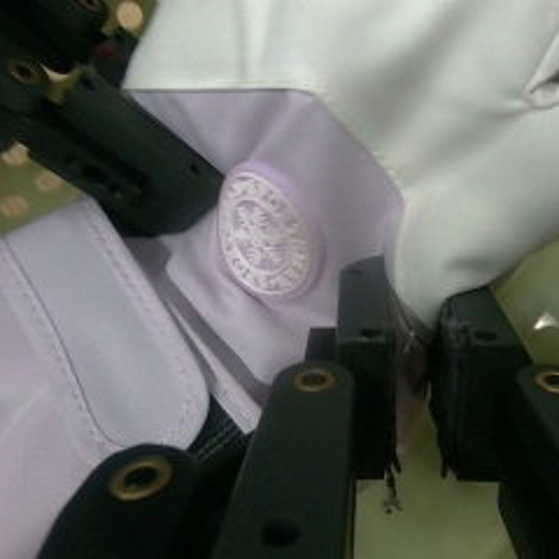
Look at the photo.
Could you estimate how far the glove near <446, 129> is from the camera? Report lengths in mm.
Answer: 87 mm
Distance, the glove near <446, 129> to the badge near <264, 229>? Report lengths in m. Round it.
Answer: 0.04 m
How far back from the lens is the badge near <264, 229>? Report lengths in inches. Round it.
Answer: 4 in
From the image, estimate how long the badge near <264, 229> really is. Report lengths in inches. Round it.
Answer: 1 in
